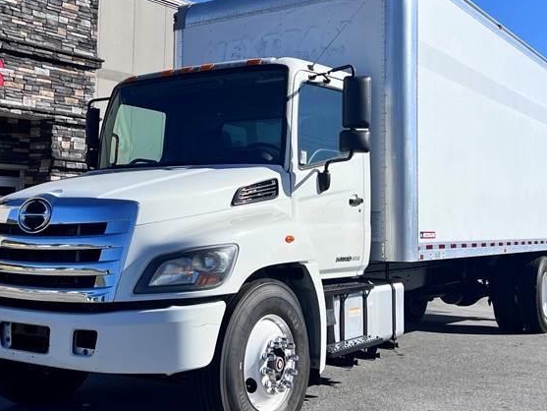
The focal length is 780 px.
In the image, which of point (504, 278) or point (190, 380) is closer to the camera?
point (190, 380)

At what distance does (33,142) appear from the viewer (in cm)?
1569

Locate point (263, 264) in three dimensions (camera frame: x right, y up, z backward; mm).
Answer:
(-68, -389, -5241)

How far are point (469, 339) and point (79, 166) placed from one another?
904cm

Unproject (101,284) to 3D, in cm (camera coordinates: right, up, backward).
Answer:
(-105, -48, -475)

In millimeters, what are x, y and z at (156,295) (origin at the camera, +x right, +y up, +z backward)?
(-718, -550, -4772)

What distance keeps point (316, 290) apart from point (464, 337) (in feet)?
18.9

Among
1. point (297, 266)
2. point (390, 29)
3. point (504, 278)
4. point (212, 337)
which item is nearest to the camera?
point (212, 337)

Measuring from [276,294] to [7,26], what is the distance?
11454 mm

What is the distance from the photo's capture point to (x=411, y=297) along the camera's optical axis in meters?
8.99

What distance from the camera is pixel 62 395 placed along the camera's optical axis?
21.5ft

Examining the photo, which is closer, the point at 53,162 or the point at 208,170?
the point at 208,170

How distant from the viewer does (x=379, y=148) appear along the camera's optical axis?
698 centimetres

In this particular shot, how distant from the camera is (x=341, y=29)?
7154mm

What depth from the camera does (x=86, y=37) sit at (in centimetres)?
1617

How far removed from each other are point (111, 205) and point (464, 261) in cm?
607

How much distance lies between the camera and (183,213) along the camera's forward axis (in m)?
4.99

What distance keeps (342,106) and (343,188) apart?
706mm

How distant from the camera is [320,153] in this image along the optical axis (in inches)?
245

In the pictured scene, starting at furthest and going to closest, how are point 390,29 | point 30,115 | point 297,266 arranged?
point 30,115
point 390,29
point 297,266

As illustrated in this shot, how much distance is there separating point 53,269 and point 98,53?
496 inches

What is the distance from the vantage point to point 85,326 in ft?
15.3

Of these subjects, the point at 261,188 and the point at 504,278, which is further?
the point at 504,278
